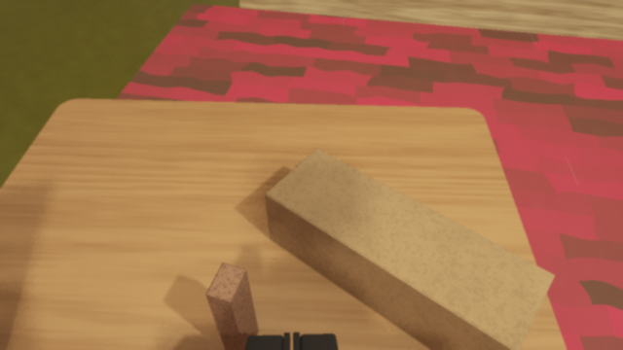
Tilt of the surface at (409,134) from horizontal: 0°
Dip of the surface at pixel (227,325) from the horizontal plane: 90°
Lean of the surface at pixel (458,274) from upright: 90°
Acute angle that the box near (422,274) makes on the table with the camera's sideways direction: 38°
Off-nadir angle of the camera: 44°
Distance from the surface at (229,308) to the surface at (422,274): 8.3 cm
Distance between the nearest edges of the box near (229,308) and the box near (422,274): 4.4 cm
